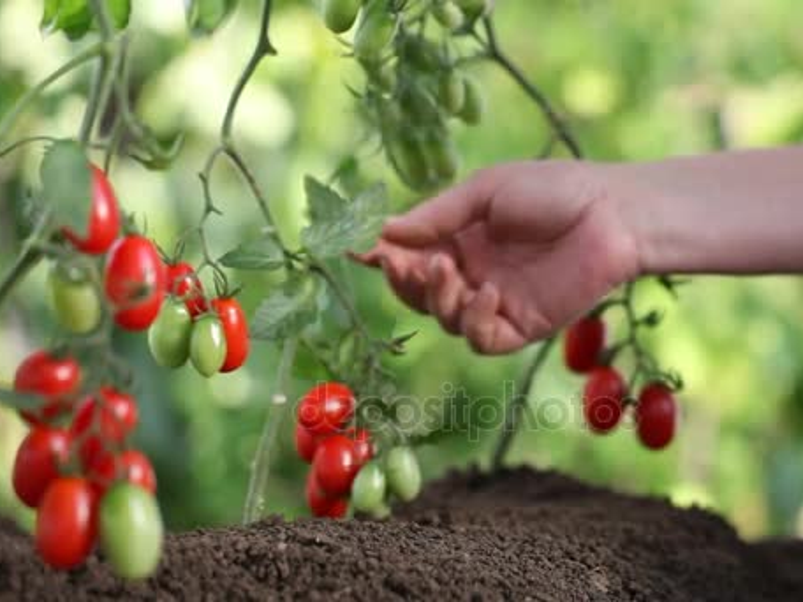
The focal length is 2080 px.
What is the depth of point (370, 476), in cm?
120.0
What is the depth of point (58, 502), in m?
0.968
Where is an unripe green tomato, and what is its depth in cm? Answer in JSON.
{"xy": [131, 530], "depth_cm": 96.4}
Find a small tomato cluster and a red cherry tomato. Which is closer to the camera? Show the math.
Small tomato cluster: pixel (349, 458), depth ≈ 122.0 cm
Red cherry tomato: pixel (99, 219), depth ≈ 98.2 cm
Compare the depths: 98.2 < 122.0
Answer: red cherry tomato
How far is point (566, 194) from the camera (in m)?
1.411
